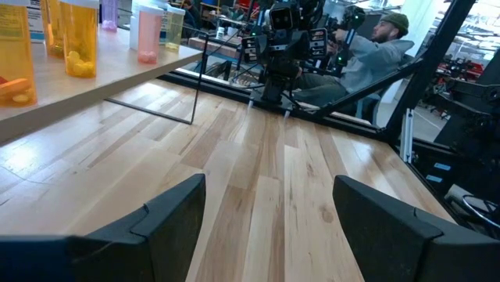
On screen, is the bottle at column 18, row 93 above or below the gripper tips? above
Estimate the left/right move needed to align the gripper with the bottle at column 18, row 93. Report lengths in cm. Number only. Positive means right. -14.5
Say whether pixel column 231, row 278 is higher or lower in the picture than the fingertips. lower
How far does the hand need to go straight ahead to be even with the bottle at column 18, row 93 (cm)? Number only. 4.9
